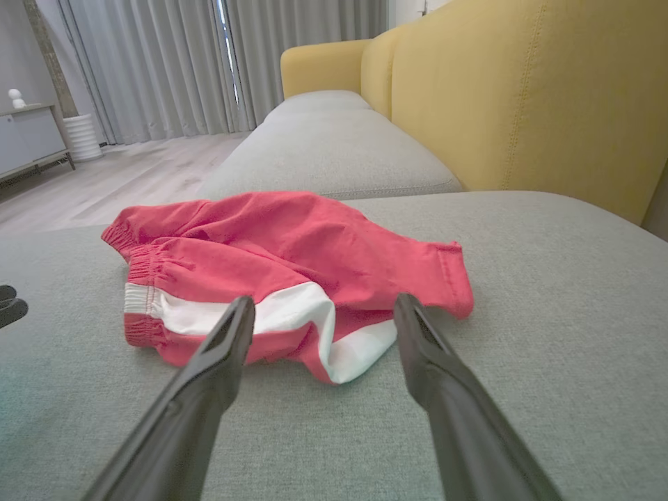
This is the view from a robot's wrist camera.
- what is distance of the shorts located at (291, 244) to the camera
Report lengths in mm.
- About 249 mm.
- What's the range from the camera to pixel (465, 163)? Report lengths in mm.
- About 740 mm.
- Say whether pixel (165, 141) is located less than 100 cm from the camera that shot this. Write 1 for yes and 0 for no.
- 0
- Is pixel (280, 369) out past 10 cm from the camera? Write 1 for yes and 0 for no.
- 1
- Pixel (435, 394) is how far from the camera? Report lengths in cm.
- About 7.6 cm.
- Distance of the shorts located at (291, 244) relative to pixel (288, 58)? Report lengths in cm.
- About 284.7 cm.
